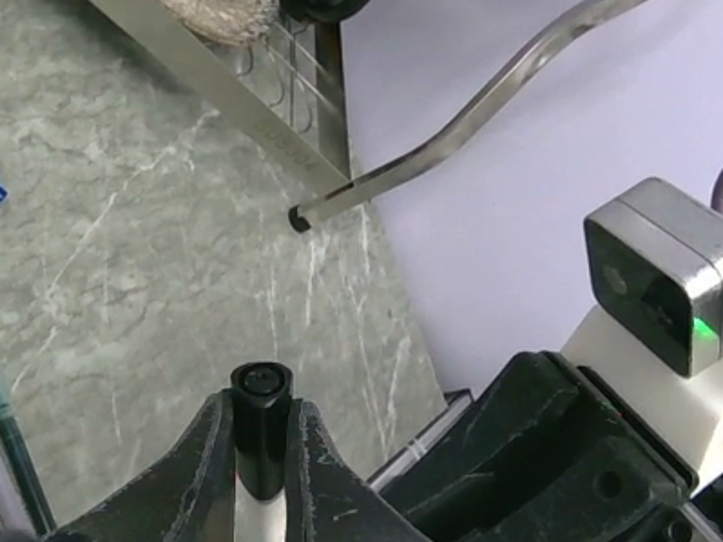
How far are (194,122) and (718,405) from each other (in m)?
0.430

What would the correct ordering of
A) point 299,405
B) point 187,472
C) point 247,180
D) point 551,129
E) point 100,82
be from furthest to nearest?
1. point 551,129
2. point 247,180
3. point 100,82
4. point 299,405
5. point 187,472

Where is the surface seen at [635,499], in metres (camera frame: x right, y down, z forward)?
(0.069, 0.058, 0.182)

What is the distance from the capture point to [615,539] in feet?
0.596

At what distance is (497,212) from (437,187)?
0.224 feet

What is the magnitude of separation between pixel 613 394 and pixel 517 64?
0.354 metres

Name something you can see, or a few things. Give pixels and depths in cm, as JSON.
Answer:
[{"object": "short black plastic cap", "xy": [260, 385], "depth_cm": 14.0}]

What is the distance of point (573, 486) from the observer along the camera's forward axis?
192 mm

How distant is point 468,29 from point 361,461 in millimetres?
427

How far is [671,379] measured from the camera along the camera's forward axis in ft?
0.671

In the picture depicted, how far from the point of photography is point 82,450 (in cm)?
36.5

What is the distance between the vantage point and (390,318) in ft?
2.286

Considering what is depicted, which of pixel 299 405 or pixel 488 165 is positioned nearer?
pixel 299 405

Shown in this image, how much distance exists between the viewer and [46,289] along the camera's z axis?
37.7 cm

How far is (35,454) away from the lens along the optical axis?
1.117 ft

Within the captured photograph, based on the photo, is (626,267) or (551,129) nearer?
(626,267)

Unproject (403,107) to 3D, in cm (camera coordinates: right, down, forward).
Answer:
(4.2, -16.9, 76.4)

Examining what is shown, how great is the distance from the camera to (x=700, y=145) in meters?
0.652
